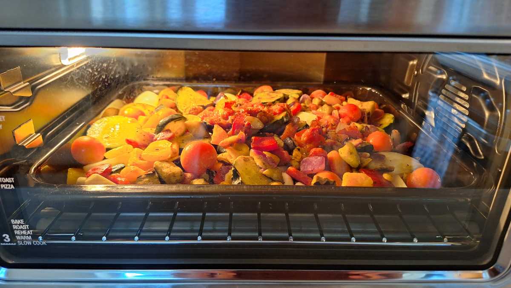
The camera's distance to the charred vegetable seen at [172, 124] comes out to 0.483m.
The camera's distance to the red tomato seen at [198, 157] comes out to 0.441m.
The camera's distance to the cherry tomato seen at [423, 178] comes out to 0.444m.
